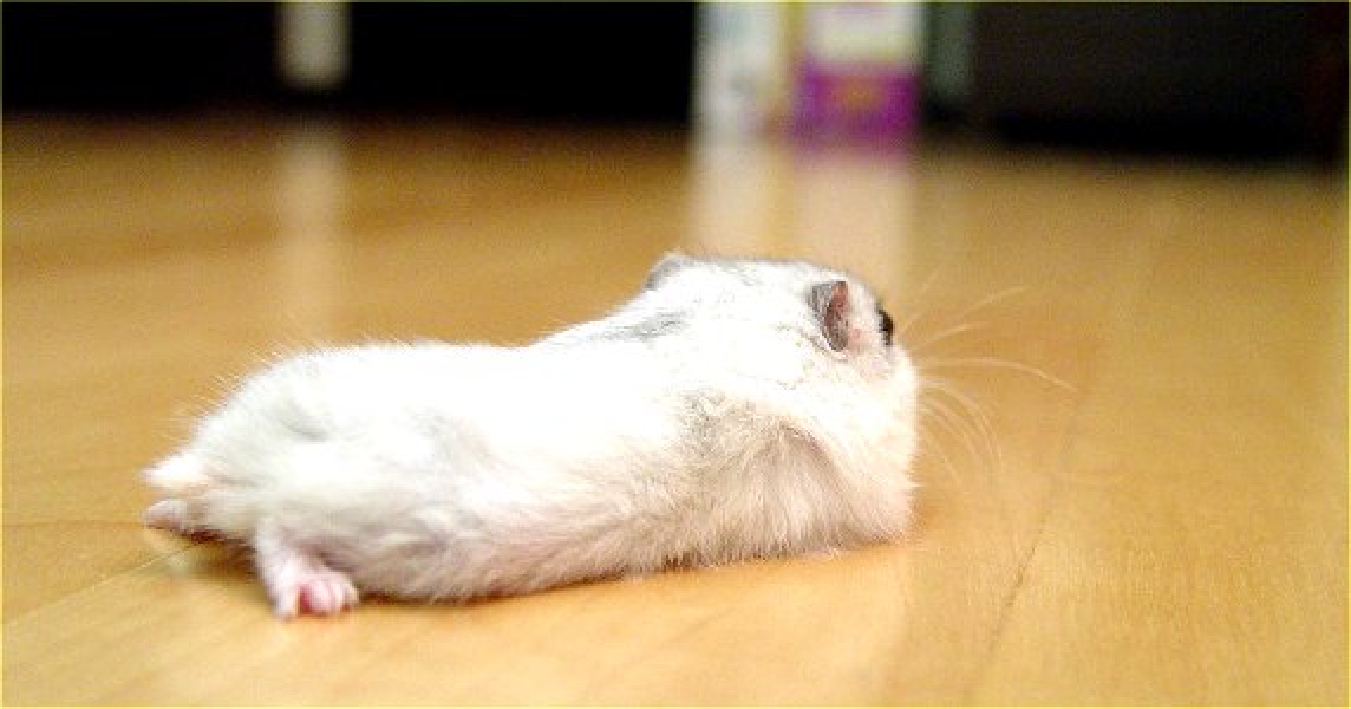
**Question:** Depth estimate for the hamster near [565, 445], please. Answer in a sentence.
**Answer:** The camera is 29.9 centimetres from the hamster near [565, 445].

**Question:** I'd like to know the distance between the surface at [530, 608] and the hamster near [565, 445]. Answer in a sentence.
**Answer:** I get 1.8 centimetres.

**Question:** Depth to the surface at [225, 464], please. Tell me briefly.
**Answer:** Around 30.7 centimetres.

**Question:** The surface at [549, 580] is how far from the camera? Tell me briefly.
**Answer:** Estimated at 30.4 centimetres.

